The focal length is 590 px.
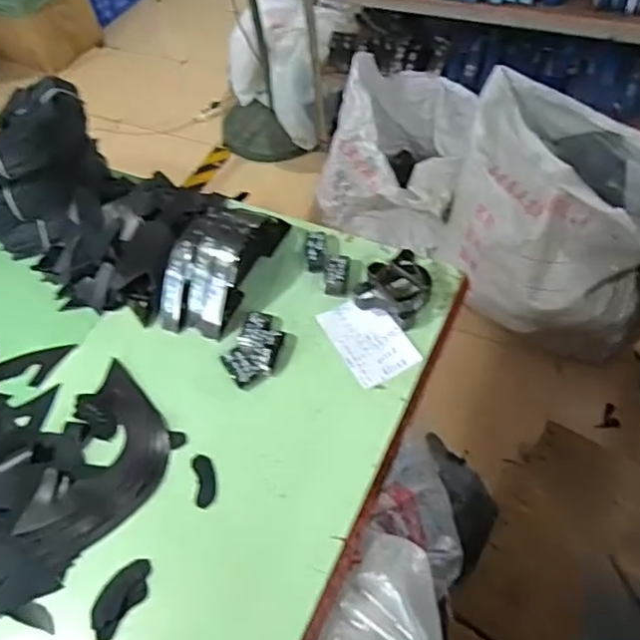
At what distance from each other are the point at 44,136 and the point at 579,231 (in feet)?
4.120

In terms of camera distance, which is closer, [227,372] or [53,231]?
[227,372]

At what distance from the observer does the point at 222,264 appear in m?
0.931

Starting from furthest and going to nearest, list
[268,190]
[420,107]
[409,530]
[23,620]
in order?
[268,190] > [420,107] > [409,530] > [23,620]

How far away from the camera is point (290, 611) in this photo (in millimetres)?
711

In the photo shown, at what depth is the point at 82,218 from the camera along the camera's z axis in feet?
3.319

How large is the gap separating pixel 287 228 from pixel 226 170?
1.298 m

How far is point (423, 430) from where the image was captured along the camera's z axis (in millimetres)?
1599

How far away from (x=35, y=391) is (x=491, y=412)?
1.158 meters

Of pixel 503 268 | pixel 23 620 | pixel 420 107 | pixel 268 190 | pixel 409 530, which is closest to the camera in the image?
pixel 23 620

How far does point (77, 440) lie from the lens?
858 millimetres

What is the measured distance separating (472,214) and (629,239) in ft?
1.317

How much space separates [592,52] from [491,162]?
47.4 centimetres

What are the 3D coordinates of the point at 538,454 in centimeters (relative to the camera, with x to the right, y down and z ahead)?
(52.8, 32.1, 143.4)

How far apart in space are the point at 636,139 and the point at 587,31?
0.981ft

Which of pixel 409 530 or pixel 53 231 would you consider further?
pixel 53 231

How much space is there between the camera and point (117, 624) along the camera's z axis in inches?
28.39

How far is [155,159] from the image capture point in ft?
7.747

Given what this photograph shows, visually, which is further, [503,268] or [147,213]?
[503,268]

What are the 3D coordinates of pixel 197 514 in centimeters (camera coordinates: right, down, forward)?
(-15.7, 25.0, 78.7)

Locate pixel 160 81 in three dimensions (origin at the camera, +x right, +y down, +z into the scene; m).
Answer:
(-0.715, -1.068, 2.585)

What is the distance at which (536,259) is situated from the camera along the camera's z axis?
57.40 inches

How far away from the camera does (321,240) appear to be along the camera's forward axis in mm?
1002
